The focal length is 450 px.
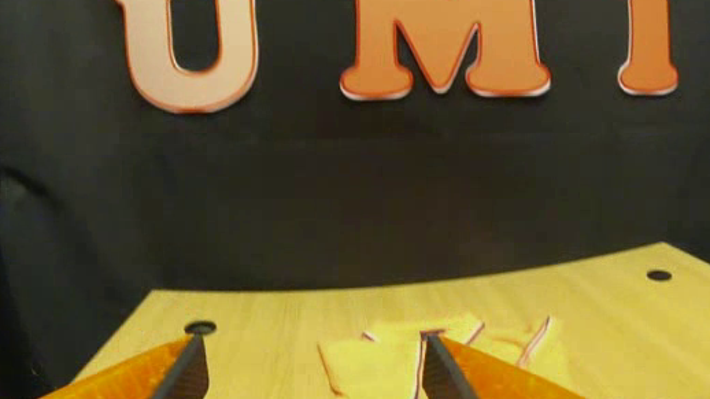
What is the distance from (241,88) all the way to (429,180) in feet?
1.16

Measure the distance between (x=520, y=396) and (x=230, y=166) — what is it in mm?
659

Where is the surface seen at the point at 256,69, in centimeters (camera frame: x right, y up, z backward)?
(-15.3, 23.2, -64.9)

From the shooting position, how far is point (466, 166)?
72.3cm

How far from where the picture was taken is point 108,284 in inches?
30.07

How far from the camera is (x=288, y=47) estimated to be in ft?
2.10

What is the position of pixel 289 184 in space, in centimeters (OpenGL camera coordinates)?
(-10.7, 2.7, -71.3)

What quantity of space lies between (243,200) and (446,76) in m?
0.41

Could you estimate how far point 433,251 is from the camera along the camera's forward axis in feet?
2.53

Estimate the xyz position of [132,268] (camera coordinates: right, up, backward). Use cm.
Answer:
(-42.0, -15.9, -75.4)

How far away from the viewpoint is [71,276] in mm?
753

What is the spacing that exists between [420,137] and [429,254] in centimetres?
23.7

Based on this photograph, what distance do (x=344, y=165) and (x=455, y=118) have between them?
7.97 inches

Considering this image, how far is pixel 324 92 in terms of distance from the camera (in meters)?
0.67

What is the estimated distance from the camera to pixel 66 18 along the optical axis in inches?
23.45

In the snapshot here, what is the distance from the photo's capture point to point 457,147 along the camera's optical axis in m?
0.71

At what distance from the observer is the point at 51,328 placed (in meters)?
0.77

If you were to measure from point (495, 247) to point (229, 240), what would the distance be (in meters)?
0.48
